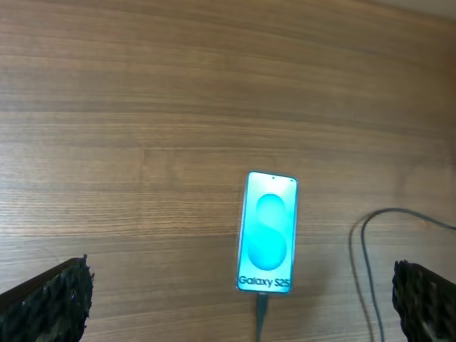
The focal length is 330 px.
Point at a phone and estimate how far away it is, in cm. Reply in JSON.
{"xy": [269, 218], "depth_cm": 41.0}
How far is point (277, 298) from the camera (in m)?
0.398
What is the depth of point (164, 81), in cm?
41.6
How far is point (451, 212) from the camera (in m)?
0.510
